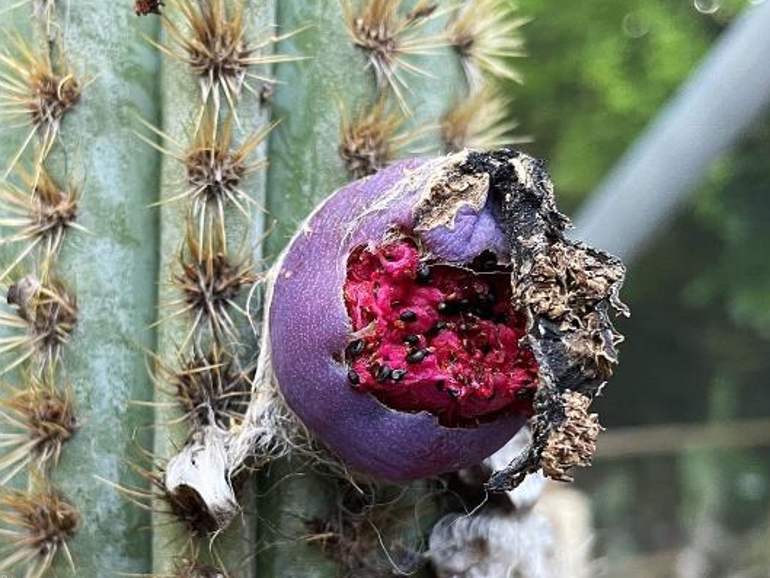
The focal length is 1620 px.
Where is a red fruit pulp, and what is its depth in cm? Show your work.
Location: (435, 335)
Edge pixels: (347, 267), (530, 406)
Apparent size = sqrt((530 - 347)^2 + (406 - 267)^2) = 230 px
Real size: about 3.2 cm
Distance from the camera = focal length * real size / apparent size = 1620 * 3.2 / 230 = 22.5 cm
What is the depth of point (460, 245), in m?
0.22
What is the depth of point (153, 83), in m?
0.27
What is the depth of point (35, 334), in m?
0.27
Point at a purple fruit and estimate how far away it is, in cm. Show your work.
Location: (403, 323)
Edge pixels: (386, 169), (418, 475)
Apparent size = sqrt((418 - 386)^2 + (475 - 169)^2) = 308 px
Real size: about 4.3 cm
Distance from the camera = focal length * real size / apparent size = 1620 * 4.3 / 308 = 22.6 cm
